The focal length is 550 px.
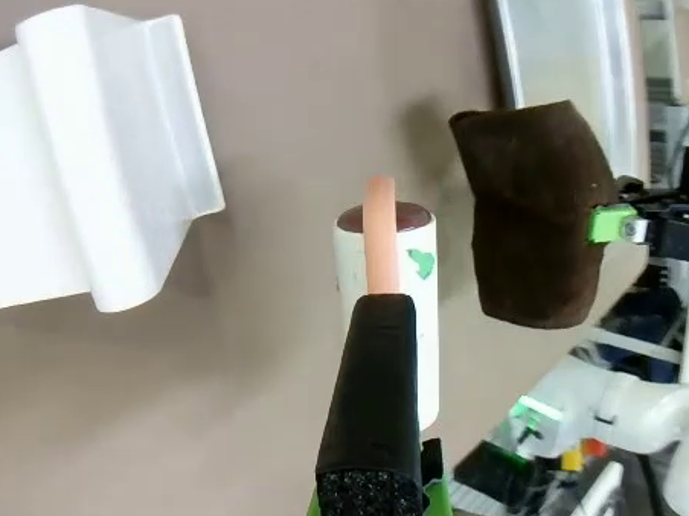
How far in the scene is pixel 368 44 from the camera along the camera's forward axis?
1.182 feet

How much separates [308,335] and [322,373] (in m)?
0.033

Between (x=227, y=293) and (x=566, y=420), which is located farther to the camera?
(x=566, y=420)

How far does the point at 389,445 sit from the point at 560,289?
0.992 ft

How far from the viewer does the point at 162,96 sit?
0.249 metres

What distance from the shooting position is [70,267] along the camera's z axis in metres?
0.197

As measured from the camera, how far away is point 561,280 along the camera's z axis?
0.364 metres

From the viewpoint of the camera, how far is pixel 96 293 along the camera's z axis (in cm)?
18.7

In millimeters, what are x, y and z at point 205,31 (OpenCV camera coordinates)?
(-75, -126, 281)

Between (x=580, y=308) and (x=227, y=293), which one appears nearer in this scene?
(x=227, y=293)

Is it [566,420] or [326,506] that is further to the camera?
[566,420]

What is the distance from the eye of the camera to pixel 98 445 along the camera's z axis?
0.892 ft

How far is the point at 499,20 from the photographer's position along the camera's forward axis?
425 mm

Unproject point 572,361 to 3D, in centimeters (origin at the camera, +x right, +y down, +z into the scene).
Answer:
(37.3, 16.3, 83.9)

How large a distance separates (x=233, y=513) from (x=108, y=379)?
0.458 ft

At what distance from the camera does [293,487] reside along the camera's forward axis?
376 mm

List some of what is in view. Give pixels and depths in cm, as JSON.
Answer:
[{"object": "roller", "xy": [389, 285], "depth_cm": 17.6}]

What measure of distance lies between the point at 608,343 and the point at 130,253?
86.62 inches
